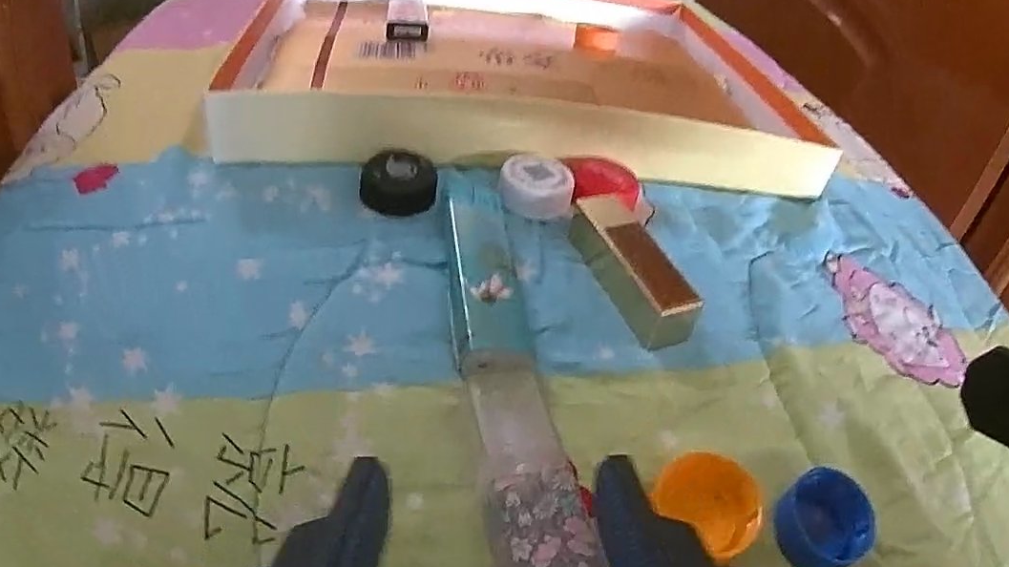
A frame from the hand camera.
Q: If the photo is flipped horizontally, on which side of the black round cap near 396,184 would the orange round cap near 704,490 appear: right or left?
A: left
Q: To keep the black round cap near 396,184 from colliding with the orange round cap near 704,490, which sideways direction in the image should it not be moved, left or right?
A: right
